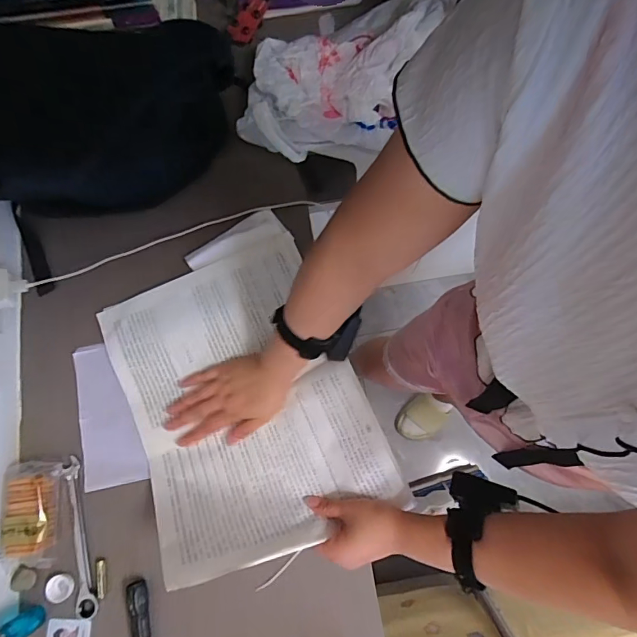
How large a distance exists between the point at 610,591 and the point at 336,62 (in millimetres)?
755

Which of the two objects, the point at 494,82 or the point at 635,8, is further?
the point at 494,82

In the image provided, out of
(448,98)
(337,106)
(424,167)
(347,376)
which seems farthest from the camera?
(337,106)

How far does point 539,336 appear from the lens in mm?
288

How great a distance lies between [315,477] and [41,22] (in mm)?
703

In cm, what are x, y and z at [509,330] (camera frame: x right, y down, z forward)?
(13.7, 0.8, 30.6)

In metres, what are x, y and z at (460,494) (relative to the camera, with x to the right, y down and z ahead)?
(0.158, 0.195, 0.477)

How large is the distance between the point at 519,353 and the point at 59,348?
64.1cm

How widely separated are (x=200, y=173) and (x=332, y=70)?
10.76 inches

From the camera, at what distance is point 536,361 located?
11.96 inches

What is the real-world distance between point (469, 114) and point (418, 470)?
1.220 metres

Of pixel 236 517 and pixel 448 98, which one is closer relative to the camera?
pixel 448 98

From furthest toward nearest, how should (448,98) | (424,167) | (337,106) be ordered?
(337,106) > (424,167) > (448,98)

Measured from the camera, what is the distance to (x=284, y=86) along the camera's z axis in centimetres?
66.7

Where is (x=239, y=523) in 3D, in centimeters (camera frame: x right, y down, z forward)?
(-9.6, 24.8, 51.8)

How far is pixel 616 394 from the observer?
25.3 centimetres

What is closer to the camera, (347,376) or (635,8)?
(635,8)

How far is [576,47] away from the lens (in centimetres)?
18.3

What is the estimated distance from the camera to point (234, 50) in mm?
750

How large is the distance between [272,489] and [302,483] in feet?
0.130

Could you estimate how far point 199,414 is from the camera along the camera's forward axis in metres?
0.582

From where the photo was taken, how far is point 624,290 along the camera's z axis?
22.2cm

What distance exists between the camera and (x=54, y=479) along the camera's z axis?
0.571 metres
